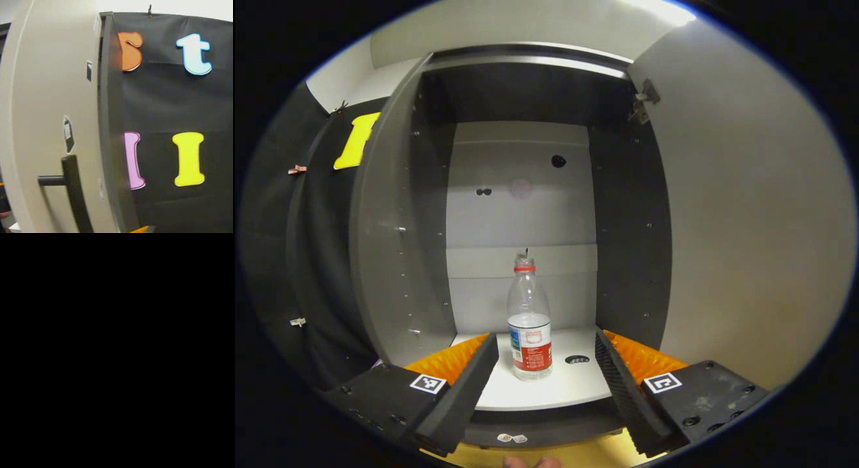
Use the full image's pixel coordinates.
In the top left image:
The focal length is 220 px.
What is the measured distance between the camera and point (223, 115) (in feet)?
3.576

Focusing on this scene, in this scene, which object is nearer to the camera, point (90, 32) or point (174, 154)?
point (90, 32)

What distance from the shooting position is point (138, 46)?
3.661ft

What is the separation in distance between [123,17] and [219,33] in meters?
0.594

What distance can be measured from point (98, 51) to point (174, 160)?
31.52 inches

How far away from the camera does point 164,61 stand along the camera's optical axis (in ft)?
3.659

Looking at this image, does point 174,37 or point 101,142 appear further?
point 174,37

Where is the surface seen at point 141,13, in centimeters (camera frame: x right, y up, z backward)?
(8.7, 67.7, -114.7)

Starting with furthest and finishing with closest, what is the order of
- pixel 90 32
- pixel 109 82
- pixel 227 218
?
pixel 227 218
pixel 109 82
pixel 90 32

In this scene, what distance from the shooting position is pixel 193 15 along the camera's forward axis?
1.186m

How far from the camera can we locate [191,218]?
1046 millimetres

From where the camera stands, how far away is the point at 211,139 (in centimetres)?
108.2

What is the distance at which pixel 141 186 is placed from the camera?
1063 millimetres

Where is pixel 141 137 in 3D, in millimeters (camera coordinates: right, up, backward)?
(123, -120, -1086)

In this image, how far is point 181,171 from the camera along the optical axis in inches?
42.13

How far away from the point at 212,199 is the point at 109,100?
3.126 feet

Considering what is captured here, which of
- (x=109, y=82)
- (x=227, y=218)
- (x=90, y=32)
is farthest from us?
(x=227, y=218)

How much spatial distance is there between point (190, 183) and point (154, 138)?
1.117ft

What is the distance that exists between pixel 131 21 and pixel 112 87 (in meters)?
0.774

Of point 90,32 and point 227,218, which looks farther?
point 227,218

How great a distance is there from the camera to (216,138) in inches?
42.58

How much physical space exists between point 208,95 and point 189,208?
722 millimetres

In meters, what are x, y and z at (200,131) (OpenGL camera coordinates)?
(0.444, -0.091, -1.087)
